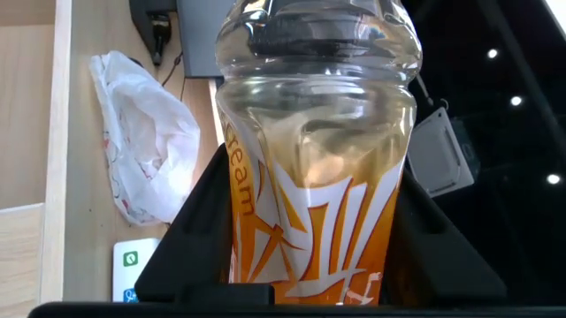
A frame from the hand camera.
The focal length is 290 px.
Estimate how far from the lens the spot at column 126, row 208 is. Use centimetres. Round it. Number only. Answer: 44
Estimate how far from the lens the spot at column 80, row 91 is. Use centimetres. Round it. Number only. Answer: 38
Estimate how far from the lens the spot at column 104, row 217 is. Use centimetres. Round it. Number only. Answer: 39
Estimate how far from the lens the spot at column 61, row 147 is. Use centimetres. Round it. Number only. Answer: 31
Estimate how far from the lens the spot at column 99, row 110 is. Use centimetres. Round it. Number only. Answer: 43
